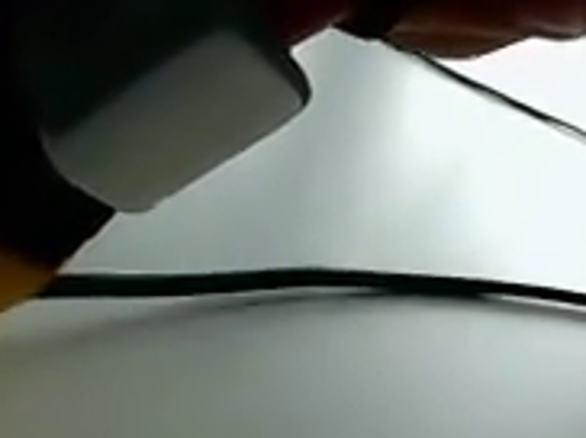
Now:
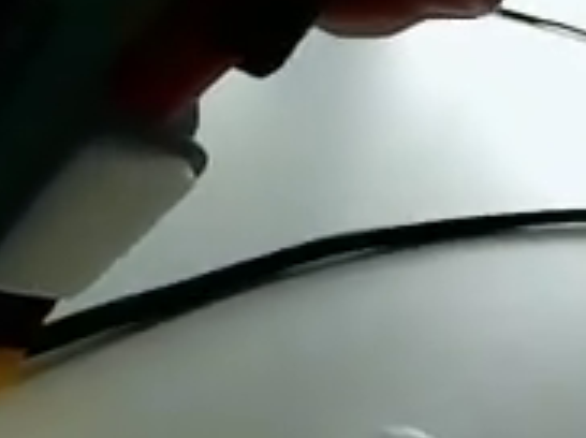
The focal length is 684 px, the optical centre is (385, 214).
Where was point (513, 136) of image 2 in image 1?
[505, 215]
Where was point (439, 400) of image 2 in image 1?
out of view
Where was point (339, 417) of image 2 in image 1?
[313, 436]
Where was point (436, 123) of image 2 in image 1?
[433, 190]
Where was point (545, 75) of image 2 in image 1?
[541, 166]
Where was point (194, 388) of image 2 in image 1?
[174, 383]
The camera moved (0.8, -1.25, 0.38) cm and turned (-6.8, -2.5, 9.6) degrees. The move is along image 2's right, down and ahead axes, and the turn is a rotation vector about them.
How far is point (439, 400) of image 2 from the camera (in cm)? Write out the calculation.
Match in image 1: out of view, so can't triangulate
Depth by eye ~ 16.8 cm
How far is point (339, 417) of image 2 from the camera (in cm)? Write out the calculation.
Match in image 1: (313, 436)
Lens distortion: too large to triangulate
Depth by eye ~ 15.6 cm
